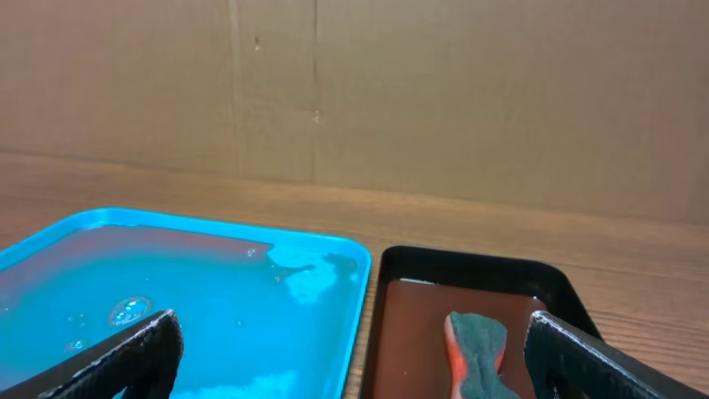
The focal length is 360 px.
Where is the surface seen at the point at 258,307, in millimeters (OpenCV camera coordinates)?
(-93, 110, 361)

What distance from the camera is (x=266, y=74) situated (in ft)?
1.990

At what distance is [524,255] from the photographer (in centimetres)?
47.6

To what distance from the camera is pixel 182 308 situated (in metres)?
0.355

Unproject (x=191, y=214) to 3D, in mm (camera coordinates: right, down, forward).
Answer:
(-243, 25, 545)

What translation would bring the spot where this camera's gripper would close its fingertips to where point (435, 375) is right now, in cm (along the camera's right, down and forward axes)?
(7.0, 11.2, 20.2)

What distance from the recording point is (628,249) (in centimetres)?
50.0

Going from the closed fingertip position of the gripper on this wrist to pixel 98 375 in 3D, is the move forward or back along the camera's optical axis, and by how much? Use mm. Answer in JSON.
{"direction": "back", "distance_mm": 28}

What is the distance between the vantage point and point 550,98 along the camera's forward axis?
1.789 ft

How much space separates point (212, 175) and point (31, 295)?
0.360 metres

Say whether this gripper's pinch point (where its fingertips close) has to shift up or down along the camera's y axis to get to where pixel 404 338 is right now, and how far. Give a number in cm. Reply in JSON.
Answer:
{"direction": "down", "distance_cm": 9.5}

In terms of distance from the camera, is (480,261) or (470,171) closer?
(480,261)

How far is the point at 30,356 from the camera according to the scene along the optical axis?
0.976ft

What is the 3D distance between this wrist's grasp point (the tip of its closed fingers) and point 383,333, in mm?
259

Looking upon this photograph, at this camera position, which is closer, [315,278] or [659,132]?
[315,278]

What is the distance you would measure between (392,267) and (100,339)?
28.9 cm

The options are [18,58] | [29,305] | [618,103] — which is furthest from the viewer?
[18,58]

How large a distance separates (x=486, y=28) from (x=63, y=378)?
59.6 cm

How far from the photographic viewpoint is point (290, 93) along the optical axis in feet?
2.005

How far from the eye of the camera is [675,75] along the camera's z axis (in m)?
0.507

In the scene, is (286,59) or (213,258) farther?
(286,59)

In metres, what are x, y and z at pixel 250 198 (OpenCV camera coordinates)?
(-0.168, 0.002, 0.602)

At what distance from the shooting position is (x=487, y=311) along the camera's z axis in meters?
0.369

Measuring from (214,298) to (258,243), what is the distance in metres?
0.110

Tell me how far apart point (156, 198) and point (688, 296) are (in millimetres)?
740

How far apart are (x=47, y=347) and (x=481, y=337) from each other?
0.376m

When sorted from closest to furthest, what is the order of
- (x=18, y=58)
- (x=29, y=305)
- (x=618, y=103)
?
(x=29, y=305) < (x=618, y=103) < (x=18, y=58)
